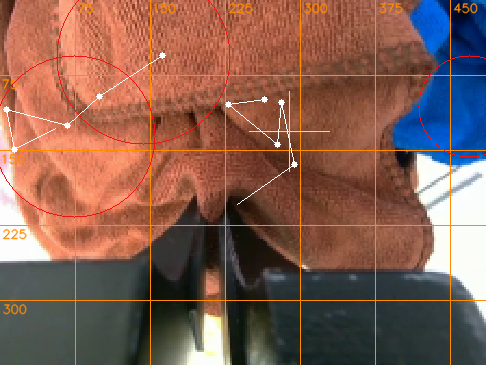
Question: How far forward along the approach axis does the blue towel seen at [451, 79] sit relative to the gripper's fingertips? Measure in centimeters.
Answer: 4.7

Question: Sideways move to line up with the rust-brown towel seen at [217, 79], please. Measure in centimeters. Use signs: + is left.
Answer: -0.2

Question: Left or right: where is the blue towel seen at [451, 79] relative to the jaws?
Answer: right

